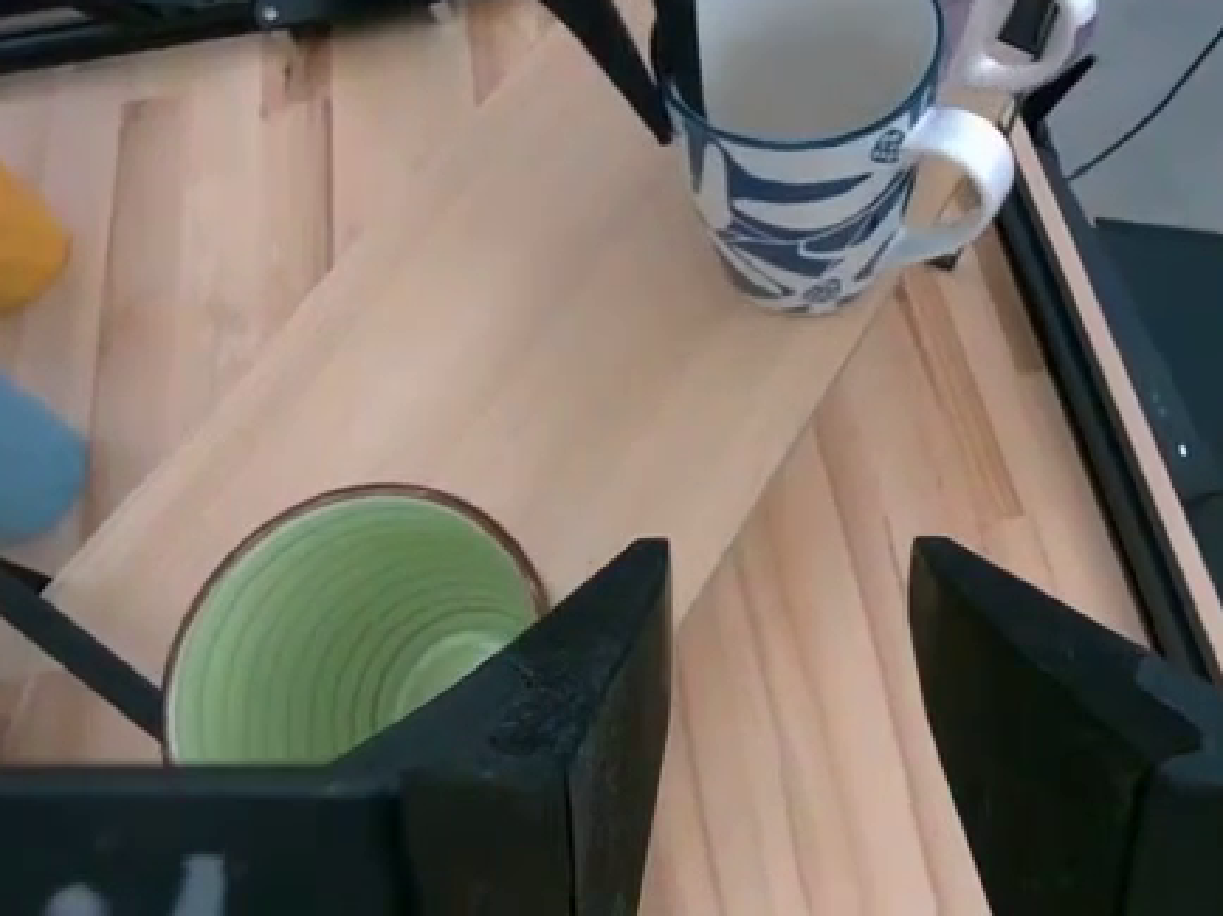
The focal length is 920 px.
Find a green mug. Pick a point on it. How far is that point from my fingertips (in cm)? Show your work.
Where the fingertips would meet: pixel (800, 569), depth ≈ 10.9 cm
Green mug: pixel (373, 593), depth ≈ 24.8 cm
Forward = object depth - fingertip depth = 24.8 - 10.9 = 13.9 cm
Right of the fingertips ≈ -10.2 cm
Down from the fingertips ≈ 3.0 cm
Total distance = sqrt(forward^2 + right^2 + down^2) = sqrt(13.9^2 + (-10.2)^2 + 3.0^2) = 17.5 cm
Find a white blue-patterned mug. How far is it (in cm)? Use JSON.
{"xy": [843, 156], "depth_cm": 25.9}
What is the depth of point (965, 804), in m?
0.090
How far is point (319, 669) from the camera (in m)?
0.247
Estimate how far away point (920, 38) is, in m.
0.274
